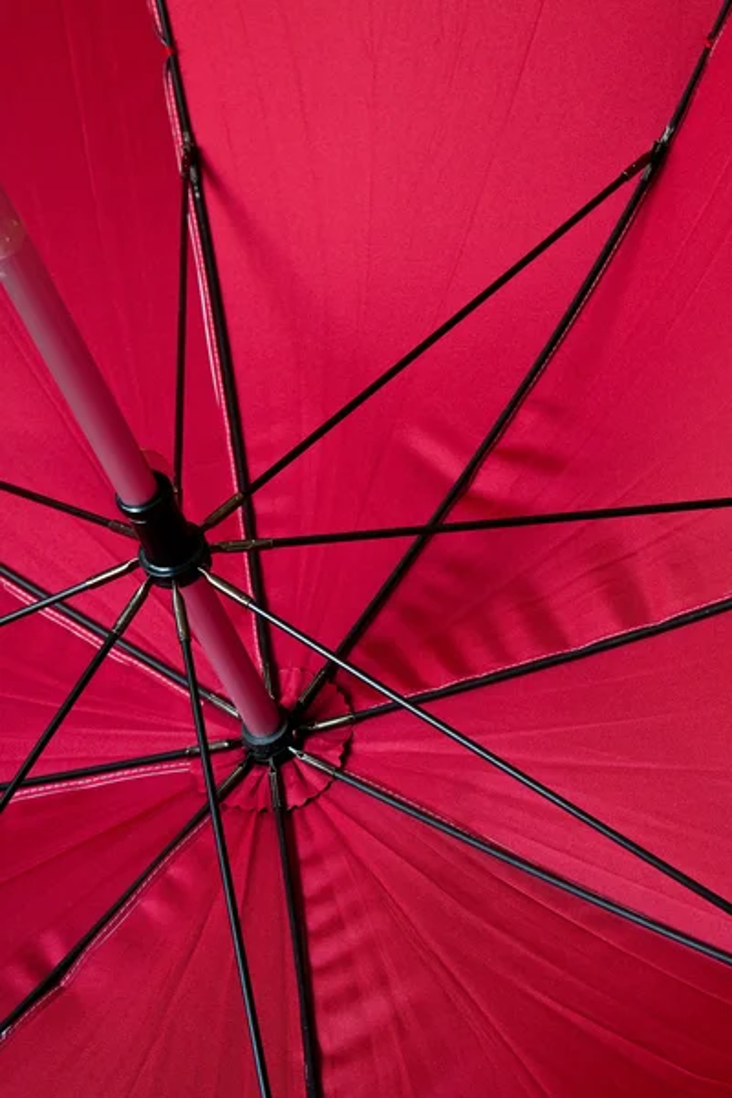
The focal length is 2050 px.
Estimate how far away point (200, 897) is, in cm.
92.6
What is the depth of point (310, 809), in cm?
95.2
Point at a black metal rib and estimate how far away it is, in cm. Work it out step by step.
Pixel: (478, 456)
Edges: (302, 709), (659, 160)
Apparent size = sqrt((659 - 302)**2 + (709 - 160)**2) = 655 px
Physical size ~ 31.8 cm
Depth = focal length * physical size / apparent size = 2050 * 31.8 / 655 = 99.5 cm
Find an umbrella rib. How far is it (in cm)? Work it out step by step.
Pixel: (430, 341)
Edges: (204, 527), (654, 150)
Apparent size = sqrt((654 - 204)**2 + (527 - 150)**2) = 587 px
Physical size ~ 26.3 cm
Depth = focal length * physical size / apparent size = 2050 * 26.3 / 587 = 91.8 cm
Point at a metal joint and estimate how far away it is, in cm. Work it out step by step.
Pixel: (167, 538)
Edges: (154, 474), (187, 584)
Apparent size = sqrt((187 - 154)**2 + (584 - 474)**2) = 115 px
Physical size ~ 4.6 cm
Depth = focal length * physical size / apparent size = 2050 * 4.6 / 115 = 82.0 cm
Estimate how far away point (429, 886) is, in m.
0.907
